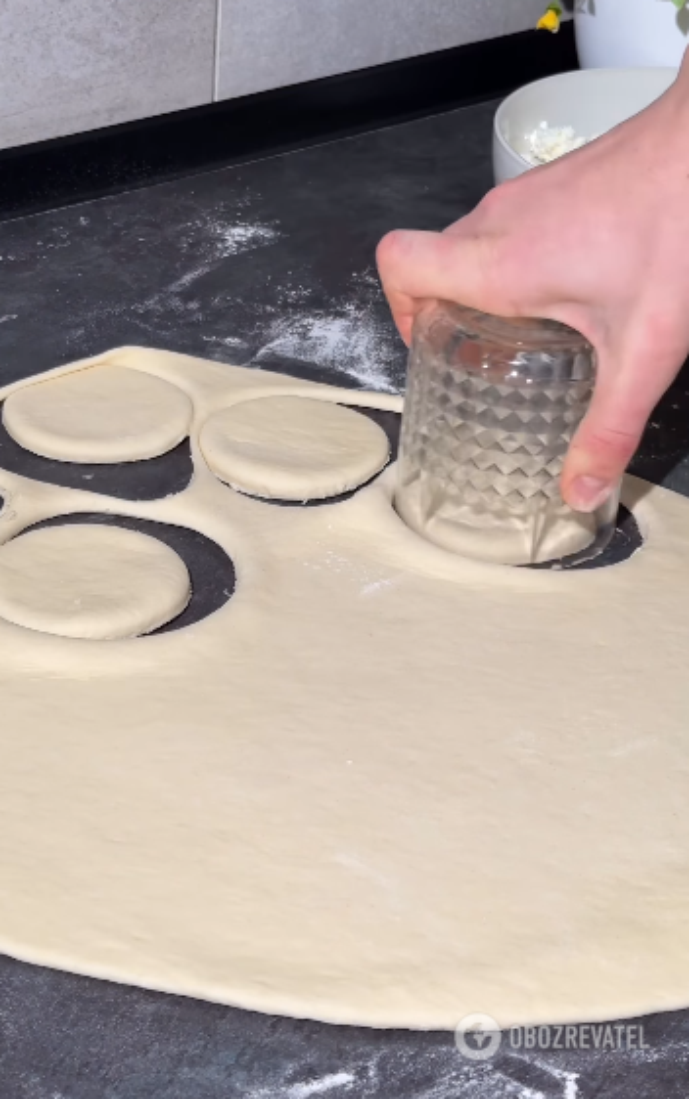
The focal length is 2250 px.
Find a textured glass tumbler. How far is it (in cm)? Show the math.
Location: (496, 439)
Endpoints: (472, 309), (517, 564)
Size in the image = sqrt((517 - 472)^2 + (564 - 309)^2) = 259 px
Actual size: about 9.9 cm
Distance = focal length * actual size / size in the image = 2250 * 9.9 / 259 = 86.0 cm
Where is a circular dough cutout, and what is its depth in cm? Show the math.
Location: (292, 448)
Endpoints: (200, 442), (388, 452)
Size in the image = sqrt((388 - 200)^2 + (452 - 442)^2) = 188 px
Actual size: about 7.7 cm
Distance = focal length * actual size / size in the image = 2250 * 7.7 / 188 = 92.2 cm
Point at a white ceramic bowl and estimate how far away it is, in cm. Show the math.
Location: (572, 108)
Endpoints: (494, 139), (676, 69)
Size in the image = sqrt((676 - 494)^2 + (139 - 69)^2) = 195 px
Actual size: about 9.8 cm
Distance = focal length * actual size / size in the image = 2250 * 9.8 / 195 = 113.1 cm
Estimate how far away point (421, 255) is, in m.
0.832
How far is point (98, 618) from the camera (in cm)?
81.5
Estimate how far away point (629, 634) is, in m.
0.843
